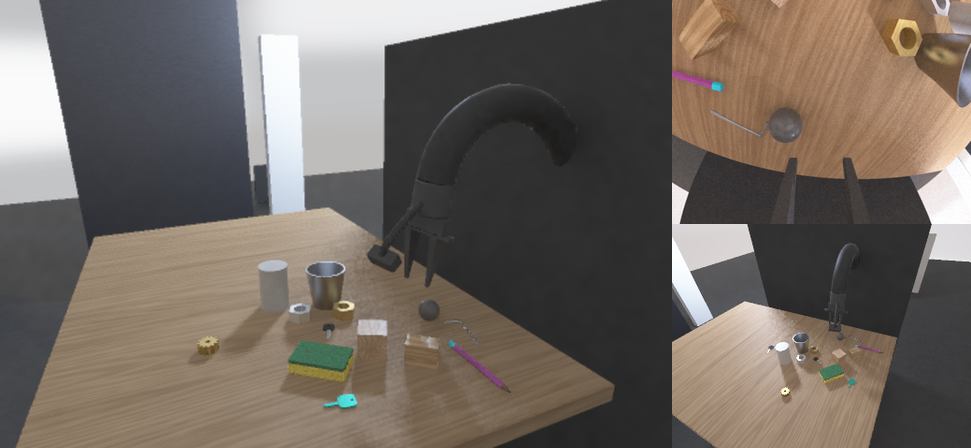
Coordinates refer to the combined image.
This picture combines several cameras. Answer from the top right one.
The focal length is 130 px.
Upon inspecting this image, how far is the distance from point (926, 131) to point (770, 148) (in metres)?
0.305

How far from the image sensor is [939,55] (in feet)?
0.280

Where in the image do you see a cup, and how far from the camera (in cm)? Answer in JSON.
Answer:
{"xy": [947, 63], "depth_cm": 7.5}

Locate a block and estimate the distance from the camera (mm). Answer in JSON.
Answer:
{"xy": [708, 27], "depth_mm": 63}

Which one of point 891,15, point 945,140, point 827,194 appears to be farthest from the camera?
point 827,194

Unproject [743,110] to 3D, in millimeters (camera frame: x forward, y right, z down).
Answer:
(149, -98, -2)

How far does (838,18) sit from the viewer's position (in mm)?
105

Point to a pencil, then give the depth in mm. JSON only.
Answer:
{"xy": [699, 80], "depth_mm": 108}

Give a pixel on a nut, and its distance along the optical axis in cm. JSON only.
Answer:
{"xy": [910, 37], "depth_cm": 10.8}

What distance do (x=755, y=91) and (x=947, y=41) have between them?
8.27 inches

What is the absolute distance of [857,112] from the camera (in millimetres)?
168

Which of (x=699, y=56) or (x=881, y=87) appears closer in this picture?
(x=699, y=56)

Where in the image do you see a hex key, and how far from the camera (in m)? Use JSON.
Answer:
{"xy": [741, 126], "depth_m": 0.159}

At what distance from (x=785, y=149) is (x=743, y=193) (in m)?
0.321

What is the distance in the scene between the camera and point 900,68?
139 mm

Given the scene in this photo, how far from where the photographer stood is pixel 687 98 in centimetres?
12.4

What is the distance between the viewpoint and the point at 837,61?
0.425 feet

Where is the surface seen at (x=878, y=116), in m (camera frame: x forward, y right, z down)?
(0.178, 0.081, 0.007)

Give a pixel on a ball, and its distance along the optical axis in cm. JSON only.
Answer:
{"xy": [785, 125], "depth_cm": 12.4}

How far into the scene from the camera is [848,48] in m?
0.123

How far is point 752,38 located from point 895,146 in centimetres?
28.4

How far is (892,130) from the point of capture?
199 mm

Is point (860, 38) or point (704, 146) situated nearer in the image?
point (860, 38)
